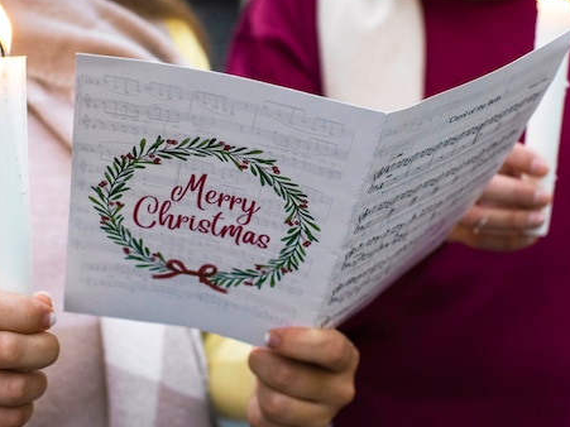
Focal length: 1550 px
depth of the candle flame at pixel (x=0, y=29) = 90.0 centimetres
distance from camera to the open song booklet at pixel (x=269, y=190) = 93.5 centimetres
